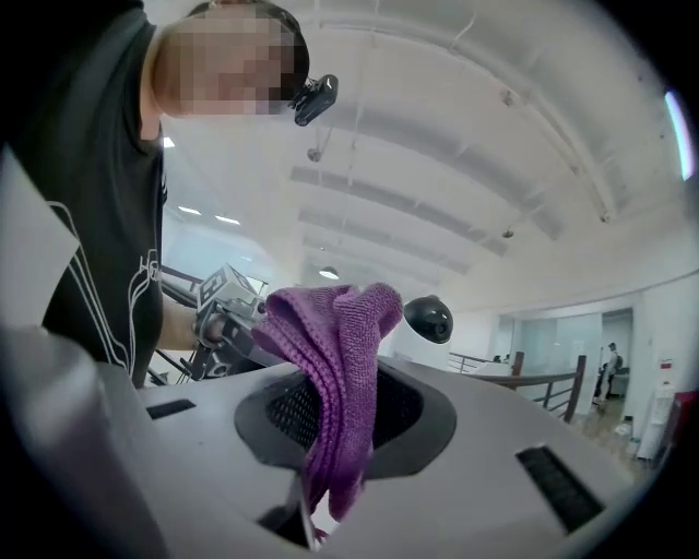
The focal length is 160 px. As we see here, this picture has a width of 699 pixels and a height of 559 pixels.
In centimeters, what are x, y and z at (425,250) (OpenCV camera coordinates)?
(230.3, -77.6, 468.0)

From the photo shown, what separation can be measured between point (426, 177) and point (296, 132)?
249.8 cm

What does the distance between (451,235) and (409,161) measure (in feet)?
7.678

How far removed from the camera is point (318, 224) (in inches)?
195.17

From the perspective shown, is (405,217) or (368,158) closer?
(368,158)

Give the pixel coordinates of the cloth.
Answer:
(339, 360)

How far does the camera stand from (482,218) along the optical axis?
298.5 cm

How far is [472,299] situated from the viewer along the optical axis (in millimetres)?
5063

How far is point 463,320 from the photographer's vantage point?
5287 mm

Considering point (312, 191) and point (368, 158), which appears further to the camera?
point (312, 191)

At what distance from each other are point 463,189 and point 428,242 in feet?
6.415

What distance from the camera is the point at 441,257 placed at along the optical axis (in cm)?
468.4

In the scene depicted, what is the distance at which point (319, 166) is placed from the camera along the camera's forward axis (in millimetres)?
3016

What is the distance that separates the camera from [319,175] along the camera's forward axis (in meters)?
3.189

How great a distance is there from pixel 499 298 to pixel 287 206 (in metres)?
6.942

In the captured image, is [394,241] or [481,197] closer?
[481,197]

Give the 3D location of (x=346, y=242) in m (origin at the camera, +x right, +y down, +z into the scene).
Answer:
(-0.115, -1.101, 5.336)

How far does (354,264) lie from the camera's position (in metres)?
6.346
